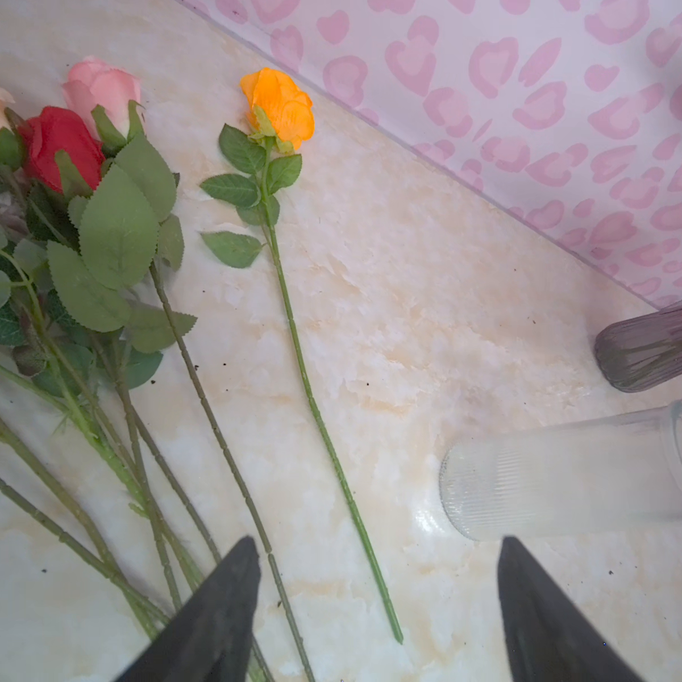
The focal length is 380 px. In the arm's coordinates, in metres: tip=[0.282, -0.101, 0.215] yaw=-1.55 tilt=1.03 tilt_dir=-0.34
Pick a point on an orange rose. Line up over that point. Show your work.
Orange rose: at (278, 107)
Spot straight below the gripper: (211, 552)
Gap right in the image ~ -0.011 m (as if seen from straight overhead; perspective puts the point's pixel right of the landing spot)
Gap up in the image ~ 0.358 m
Image right, in the arm's axes = (cos(yaw), sin(yaw)) = (cos(-1.55), sin(-1.55)) = (0.021, -1.000)
Image up, in the arm's axes = (-sin(yaw), cos(yaw)) = (1.000, 0.021)
Move = gap right * image right + gap up * image up = -0.011 * (0.021, -1.000) + 0.358 * (1.000, 0.021) = (0.358, 0.019) m
Target = tip + move = (0.282, -0.101) + (0.358, 0.019) = (0.640, -0.082) m
Length of the move = sqrt(0.358**2 + 0.019**2) = 0.359 m
Lined up before the move (within 0.02 m)? 0.359 >= 0.02, so no
